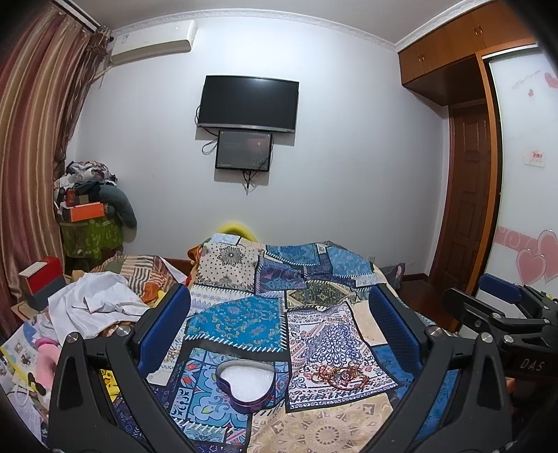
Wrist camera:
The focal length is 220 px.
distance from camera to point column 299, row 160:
1.61 meters
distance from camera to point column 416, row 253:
1.98 meters
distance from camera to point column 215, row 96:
1.35 meters
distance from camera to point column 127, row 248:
1.56 meters
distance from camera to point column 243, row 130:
1.46 meters
